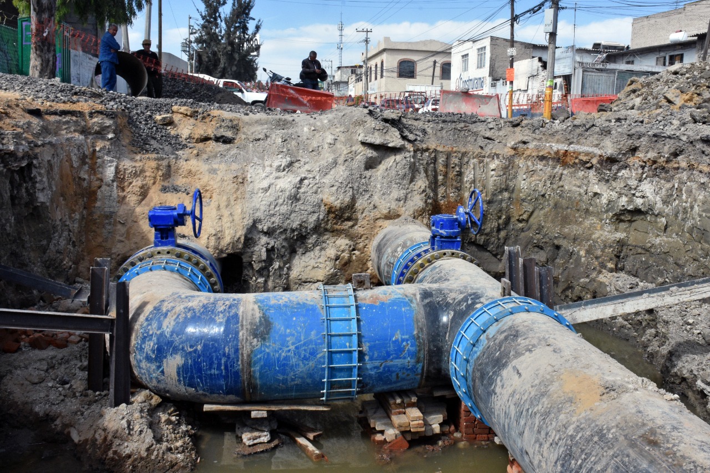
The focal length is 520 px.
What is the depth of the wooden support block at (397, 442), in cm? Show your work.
Opposite edges: (383, 448), (404, 437)
True span ≈ 23.8 cm
Span in the image = √((404 - 383)² + (448 - 437)²) = 24 px
Depth = focal length × true span / span in the image = 520 × 23.8 / 24 = 515.7 cm
